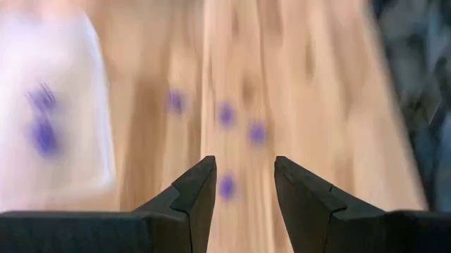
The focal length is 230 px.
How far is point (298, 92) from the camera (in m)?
0.349
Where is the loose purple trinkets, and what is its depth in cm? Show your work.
Position in the image: (227, 186)
Edges: (227, 175), (227, 199)
Apparent span = 199 - 175 = 24 px
Real span ≈ 2.8 cm
Depth = focal length · real span / apparent span = 230 · 2.8 / 24 = 26.8 cm
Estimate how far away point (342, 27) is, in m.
0.420
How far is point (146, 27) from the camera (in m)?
0.334
